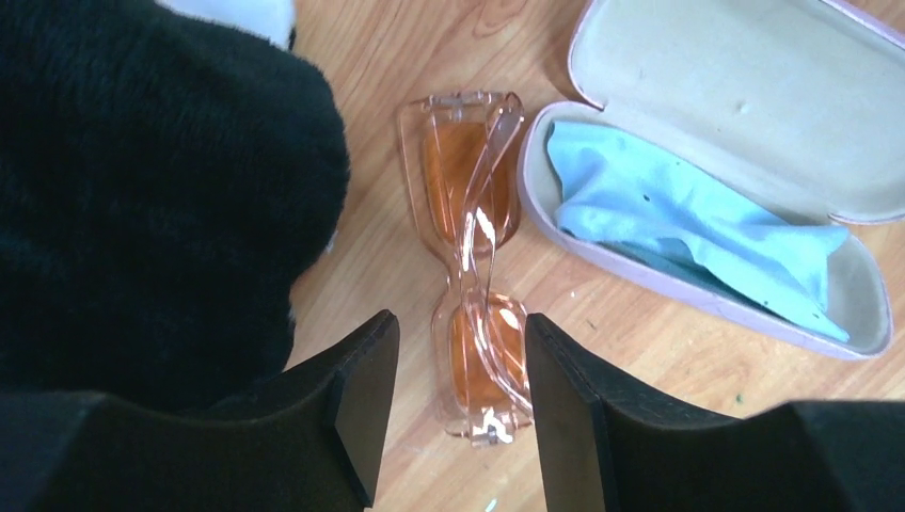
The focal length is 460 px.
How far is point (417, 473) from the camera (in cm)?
22.1
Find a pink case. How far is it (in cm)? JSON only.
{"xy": [756, 84], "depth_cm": 18.4}
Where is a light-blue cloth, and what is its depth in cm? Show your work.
Pixel: (646, 207)
Edge pixels: (553, 166), (826, 275)
Apparent size = sqrt((826 - 553)**2 + (275 - 166)**2) = 294 px
Real size ~ 11.8 cm
Depth = focal length * real size / apparent size = 460 * 11.8 / 294 = 18.5 cm
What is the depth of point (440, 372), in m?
0.21
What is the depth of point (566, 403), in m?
0.09
